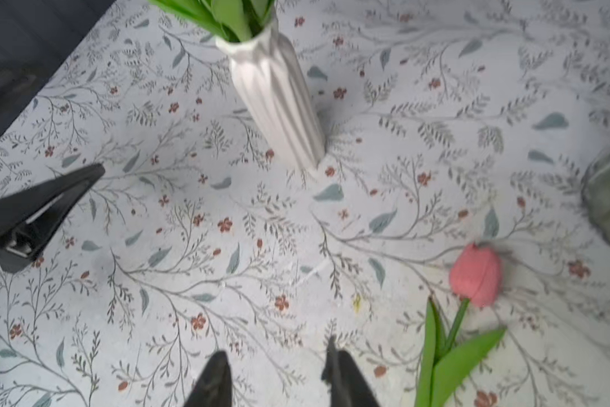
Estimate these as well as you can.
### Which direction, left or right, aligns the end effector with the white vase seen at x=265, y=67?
Left, that's it.

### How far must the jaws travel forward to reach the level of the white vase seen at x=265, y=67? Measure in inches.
Estimated 9 inches.

